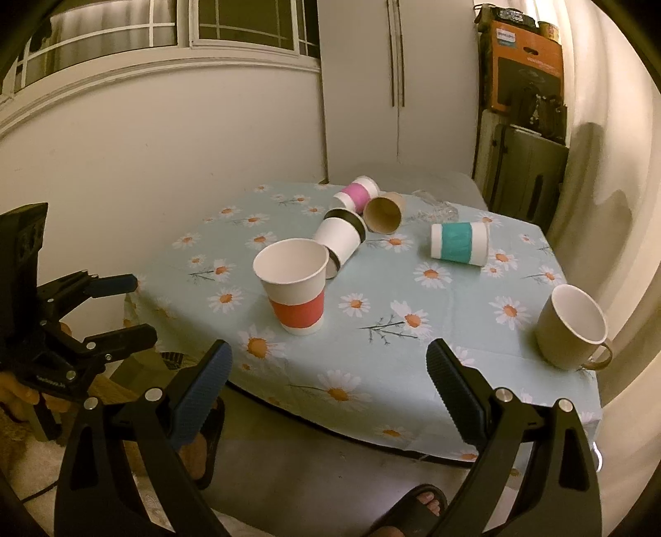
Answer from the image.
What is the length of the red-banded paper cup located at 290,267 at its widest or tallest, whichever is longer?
3.9 inches
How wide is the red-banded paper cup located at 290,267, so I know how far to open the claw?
2.4 inches
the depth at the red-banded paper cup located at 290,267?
10.3 inches
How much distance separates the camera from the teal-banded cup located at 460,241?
13.1 inches
